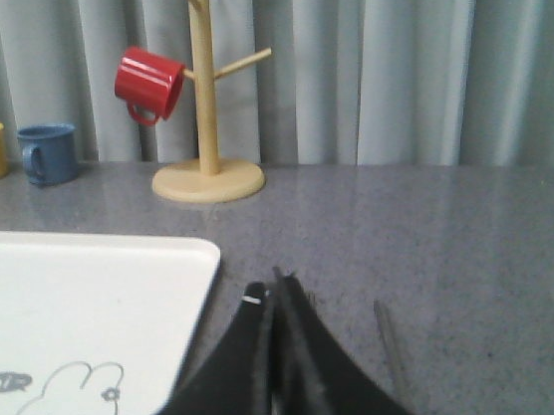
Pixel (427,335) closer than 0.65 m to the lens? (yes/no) Yes.
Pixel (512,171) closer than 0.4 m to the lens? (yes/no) No.
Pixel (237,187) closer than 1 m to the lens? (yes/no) Yes.
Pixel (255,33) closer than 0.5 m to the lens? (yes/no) No.
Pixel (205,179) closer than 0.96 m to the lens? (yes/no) Yes.
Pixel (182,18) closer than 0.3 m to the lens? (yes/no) No.
